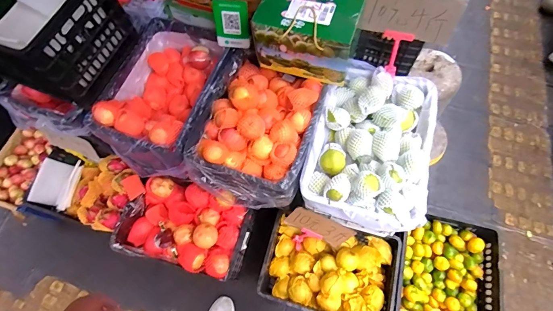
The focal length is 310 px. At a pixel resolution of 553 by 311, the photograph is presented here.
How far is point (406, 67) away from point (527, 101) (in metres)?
1.20

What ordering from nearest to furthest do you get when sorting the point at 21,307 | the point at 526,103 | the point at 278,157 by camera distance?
the point at 278,157
the point at 21,307
the point at 526,103

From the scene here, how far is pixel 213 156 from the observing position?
937mm

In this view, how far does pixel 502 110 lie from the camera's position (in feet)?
5.70

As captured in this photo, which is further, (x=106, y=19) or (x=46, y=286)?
(x=46, y=286)

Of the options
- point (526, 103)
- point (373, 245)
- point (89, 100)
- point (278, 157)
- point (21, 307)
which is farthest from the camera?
point (526, 103)

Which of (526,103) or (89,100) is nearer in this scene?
(89,100)

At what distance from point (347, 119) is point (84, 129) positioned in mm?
931

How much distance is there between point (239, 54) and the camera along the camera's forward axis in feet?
3.59

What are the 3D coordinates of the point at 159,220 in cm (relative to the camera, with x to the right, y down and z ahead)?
(-50.4, 27.8, 132.5)

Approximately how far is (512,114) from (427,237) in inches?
41.25

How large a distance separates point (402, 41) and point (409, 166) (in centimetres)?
40.9

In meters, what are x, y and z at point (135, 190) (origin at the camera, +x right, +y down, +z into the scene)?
(-0.601, 0.150, 1.316)

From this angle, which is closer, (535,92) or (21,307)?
(21,307)

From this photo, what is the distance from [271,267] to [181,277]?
469mm

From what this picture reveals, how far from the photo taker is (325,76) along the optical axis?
983 mm

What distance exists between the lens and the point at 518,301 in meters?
1.33

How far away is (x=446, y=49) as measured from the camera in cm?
199.0

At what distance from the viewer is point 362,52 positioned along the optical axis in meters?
1.08

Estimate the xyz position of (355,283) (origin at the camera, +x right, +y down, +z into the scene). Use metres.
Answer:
(0.295, 0.476, 1.149)

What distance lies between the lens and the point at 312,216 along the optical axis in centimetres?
111.5

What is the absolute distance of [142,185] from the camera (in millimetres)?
1313

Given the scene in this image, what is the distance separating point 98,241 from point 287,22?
59.22 inches
